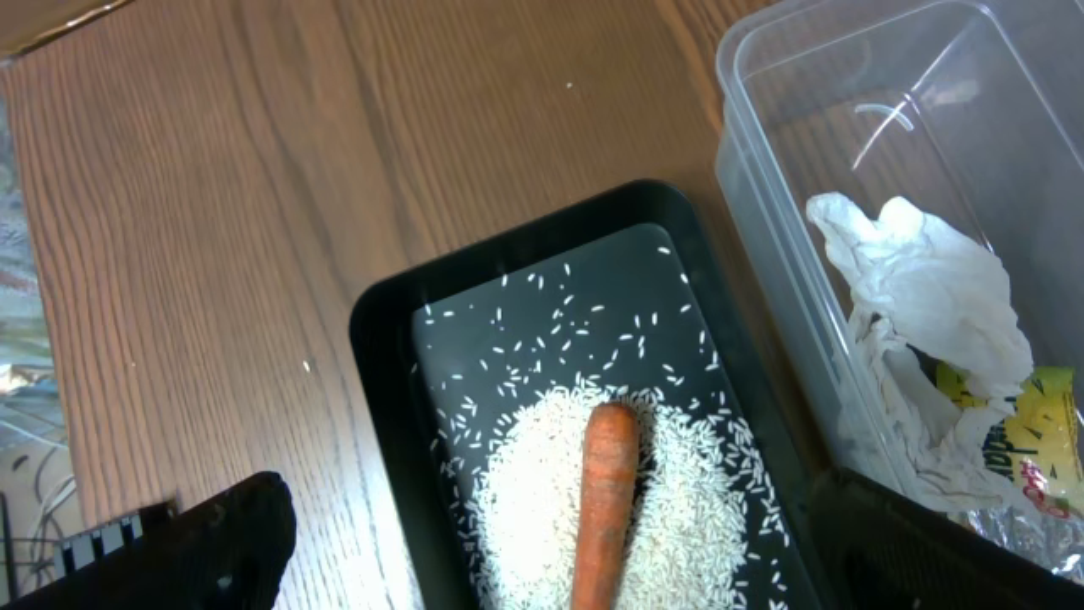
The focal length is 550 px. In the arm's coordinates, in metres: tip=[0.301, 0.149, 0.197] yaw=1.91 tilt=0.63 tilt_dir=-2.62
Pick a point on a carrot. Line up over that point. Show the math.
Carrot: at (612, 443)
Spot straight below the gripper: (588, 434)
Error right in the image ≈ 0.012 m
Error up in the image ≈ -0.003 m
Image right, in the arm's axes = (cos(yaw), sin(yaw)) = (cos(1.91), sin(1.91)) = (-0.333, 0.943)
Image up, in the arm's axes = (-sin(yaw), cos(yaw)) = (-0.943, -0.333)
Move = error right × image right + error up × image up = 0.012 × (-0.333, 0.943) + (-0.003) × (-0.943, -0.333) = (-0.001, 0.012) m
New position = tip + move = (0.301, 0.149) + (-0.001, 0.012) = (0.300, 0.161) m
Length of the move = √((-0.001)² + 0.012²) = 0.012 m
Lined up to begin with (within 0.02 m)? 0.012 < 0.02, so yes
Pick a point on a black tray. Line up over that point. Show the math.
Black tray: at (603, 236)
Spot straight below the gripper: (588, 434)
Error right in the image ≈ 0.007 m
Error up in the image ≈ 0.108 m
Image right, in the arm's axes = (cos(yaw), sin(yaw)) = (cos(1.91), sin(1.91)) = (-0.333, 0.943)
Image up, in the arm's axes = (-sin(yaw), cos(yaw)) = (-0.943, -0.333)
Move = error right × image right + error up × image up = 0.007 × (-0.333, 0.943) + 0.108 × (-0.943, -0.333) = (-0.104, -0.029) m
New position = tip + move = (0.301, 0.149) + (-0.104, -0.029) = (0.197, 0.120) m
Length of the move = √((-0.104)² + (-0.029)²) = 0.108 m
Lined up to begin with (within 0.02 m)? 0.108 ≥ 0.02, so no
